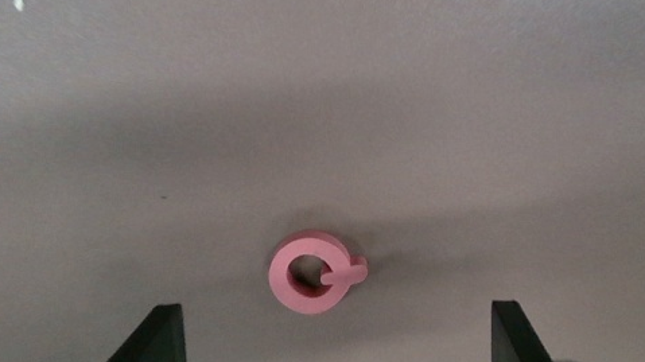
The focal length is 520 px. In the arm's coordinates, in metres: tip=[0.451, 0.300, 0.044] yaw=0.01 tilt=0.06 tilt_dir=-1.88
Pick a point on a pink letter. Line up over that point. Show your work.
Pink letter: pixel (310, 275)
Where the gripper would land: (345, 256)
Gap right in the picture ≈ -0.015 m
Gap up in the picture ≈ -0.012 m
Picture right, in the arm's axes = (cos(yaw), sin(yaw)) = (cos(0.01), sin(0.01)) = (1.000, 0.010)
Picture up, in the arm's axes = (-sin(yaw), cos(yaw)) = (-0.010, 1.000)
Move = gap right × picture right + gap up × picture up = -0.015 × (1.000, 0.010) + (-0.012) × (-0.010, 1.000) = (-0.015, -0.012) m
Goal = tip + move = (0.451, 0.300) + (-0.015, -0.012) = (0.436, 0.288) m
Distance to move = √((-0.015)² + (-0.012)²) = 0.019 m
Lined up already (within 0.02 m)? 0.019 < 0.02, so yes
